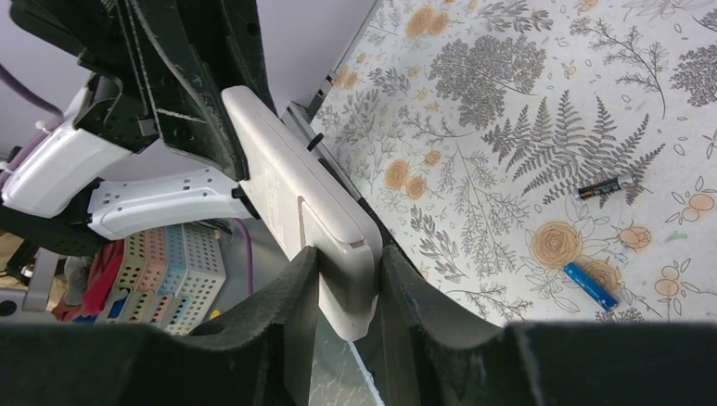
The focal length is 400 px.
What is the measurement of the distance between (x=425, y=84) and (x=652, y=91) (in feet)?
0.82

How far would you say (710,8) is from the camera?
0.29 metres

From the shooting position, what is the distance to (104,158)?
0.38m

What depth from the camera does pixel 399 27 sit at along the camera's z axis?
22.88 inches

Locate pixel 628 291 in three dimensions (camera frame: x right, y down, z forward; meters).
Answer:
(0.192, 0.063, 0.285)

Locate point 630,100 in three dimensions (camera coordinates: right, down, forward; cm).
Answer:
(21.5, -8.1, 31.9)

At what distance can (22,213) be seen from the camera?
17.10 inches

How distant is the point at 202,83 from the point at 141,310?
68.8cm

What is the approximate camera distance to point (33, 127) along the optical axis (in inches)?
24.23

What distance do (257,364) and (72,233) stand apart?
531mm

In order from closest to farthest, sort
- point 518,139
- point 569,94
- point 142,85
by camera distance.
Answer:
point 142,85
point 569,94
point 518,139

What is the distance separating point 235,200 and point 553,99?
0.35 m

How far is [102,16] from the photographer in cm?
26.7

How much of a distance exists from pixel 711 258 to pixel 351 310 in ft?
0.84

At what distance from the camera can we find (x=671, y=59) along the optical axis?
0.30 m

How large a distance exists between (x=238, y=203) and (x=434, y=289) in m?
0.41

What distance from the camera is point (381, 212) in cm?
50.4

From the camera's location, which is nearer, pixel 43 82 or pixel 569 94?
pixel 569 94

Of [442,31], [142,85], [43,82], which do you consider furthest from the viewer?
[43,82]

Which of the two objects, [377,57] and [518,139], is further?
[377,57]

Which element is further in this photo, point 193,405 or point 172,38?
point 172,38

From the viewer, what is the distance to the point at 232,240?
2.710 ft

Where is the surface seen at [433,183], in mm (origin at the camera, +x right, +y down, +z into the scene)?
(84, -21, 451)
